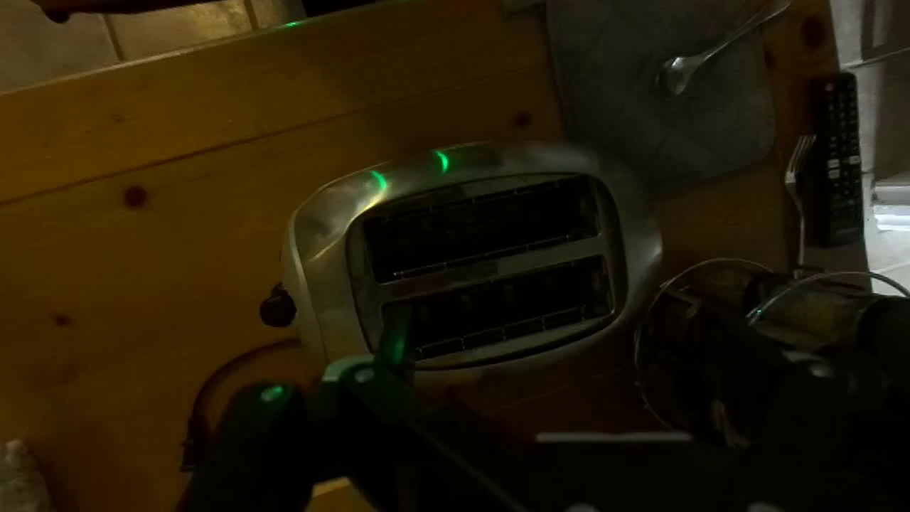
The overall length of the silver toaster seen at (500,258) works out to 229 mm.
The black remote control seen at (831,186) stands 20 mm high.
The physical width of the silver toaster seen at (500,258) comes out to 139 mm.
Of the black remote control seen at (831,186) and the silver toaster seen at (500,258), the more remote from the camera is the black remote control.
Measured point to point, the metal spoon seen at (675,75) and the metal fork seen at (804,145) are 160 mm apart.
